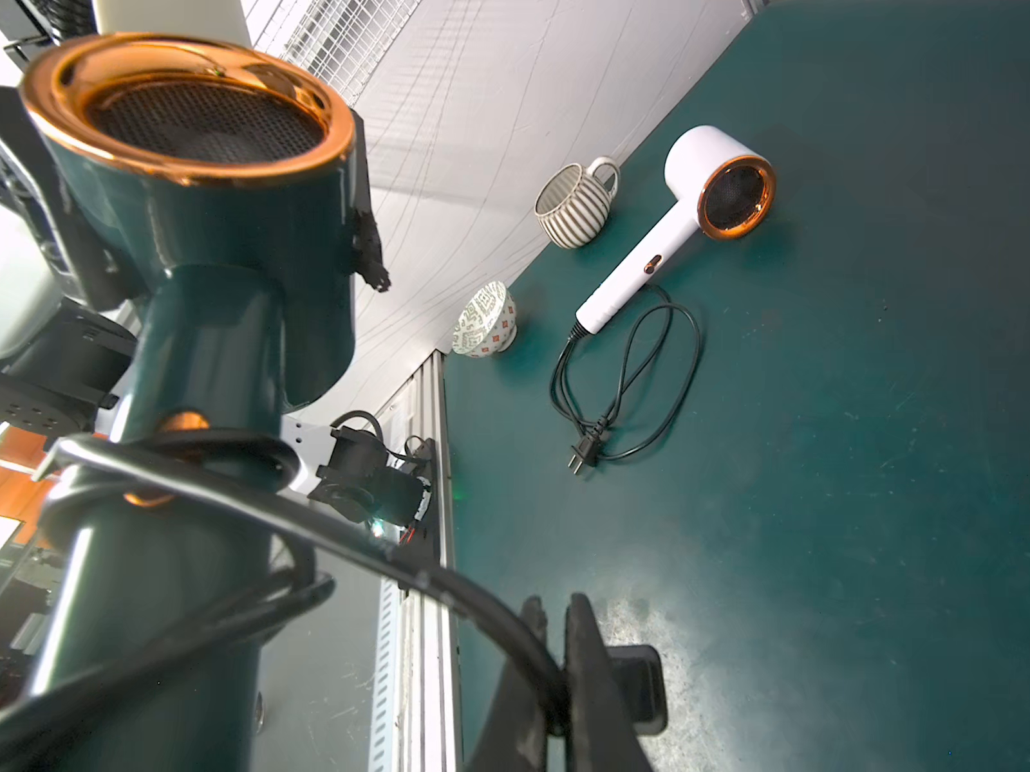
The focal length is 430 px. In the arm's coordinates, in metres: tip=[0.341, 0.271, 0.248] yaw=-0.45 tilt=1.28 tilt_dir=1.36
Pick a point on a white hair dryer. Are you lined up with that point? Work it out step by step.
White hair dryer: pixel (673, 221)
Spot straight below the gripper: (550, 624)
Gap right in the image ≈ 0.016 m
Gap up in the image ≈ 0.403 m
Image right, in the arm's axes = (cos(yaw), sin(yaw)) = (cos(-0.45), sin(-0.45)) = (0.900, -0.435)
Image up, in the arm's axes = (-sin(yaw), cos(yaw)) = (0.435, 0.900)
Move = gap right × image right + gap up × image up = 0.016 × (0.900, -0.435) + 0.403 × (0.435, 0.900) = (0.190, 0.356) m
Goal = tip + move = (0.341, 0.271) + (0.190, 0.356) = (0.531, 0.627) m
Distance to move = √(0.190² + 0.356²) = 0.404 m
Lined up (within 0.02 m)? 0.404 ≥ 0.02, so no
